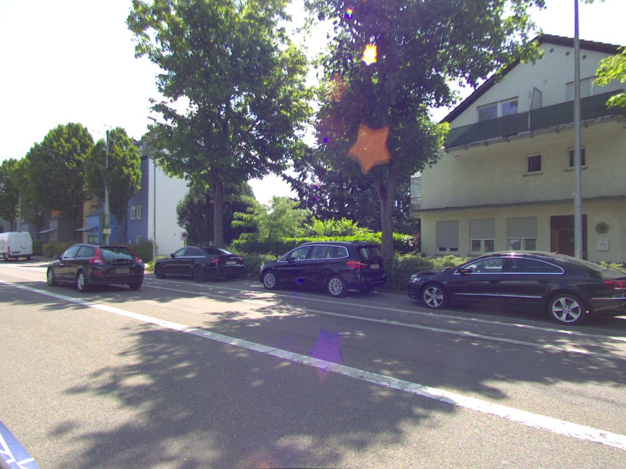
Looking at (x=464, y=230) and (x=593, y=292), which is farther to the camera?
(x=464, y=230)

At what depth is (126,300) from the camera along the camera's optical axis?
9482 millimetres

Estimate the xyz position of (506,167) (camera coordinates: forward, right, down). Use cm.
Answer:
(1824, 894, -301)

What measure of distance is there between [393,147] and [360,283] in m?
4.49

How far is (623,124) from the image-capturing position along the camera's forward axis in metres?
14.8

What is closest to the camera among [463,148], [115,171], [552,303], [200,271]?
[552,303]

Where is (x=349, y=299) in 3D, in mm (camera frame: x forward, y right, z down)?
(11104, 1029, 1791)

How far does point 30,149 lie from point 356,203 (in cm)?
3269

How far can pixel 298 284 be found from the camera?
41.3 feet

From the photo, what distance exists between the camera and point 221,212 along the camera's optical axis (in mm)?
20410

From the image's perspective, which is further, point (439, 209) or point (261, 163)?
point (261, 163)

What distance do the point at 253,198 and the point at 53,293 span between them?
1714cm

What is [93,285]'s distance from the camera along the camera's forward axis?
10.5 meters

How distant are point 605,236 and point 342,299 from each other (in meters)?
11.5

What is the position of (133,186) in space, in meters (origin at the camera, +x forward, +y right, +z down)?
(32.15, -14.94, -3.90)

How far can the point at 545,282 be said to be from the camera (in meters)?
8.10

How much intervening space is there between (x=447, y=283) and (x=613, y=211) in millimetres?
10427

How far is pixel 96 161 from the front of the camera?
33018 mm

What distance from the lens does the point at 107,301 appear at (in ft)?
30.6

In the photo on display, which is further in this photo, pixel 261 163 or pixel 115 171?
pixel 115 171

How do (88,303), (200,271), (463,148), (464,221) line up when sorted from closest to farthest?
(88,303), (200,271), (463,148), (464,221)

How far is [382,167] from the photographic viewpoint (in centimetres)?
1300

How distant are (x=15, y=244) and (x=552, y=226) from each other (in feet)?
135
